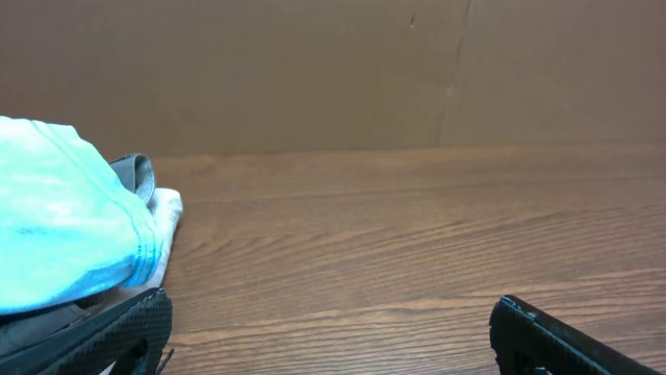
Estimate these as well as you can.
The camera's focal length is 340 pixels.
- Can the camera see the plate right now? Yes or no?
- no
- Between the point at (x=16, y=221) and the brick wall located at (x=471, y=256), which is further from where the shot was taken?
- I don't see the brick wall anywhere in the frame.
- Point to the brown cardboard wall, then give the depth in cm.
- (x=313, y=73), 55.4 cm
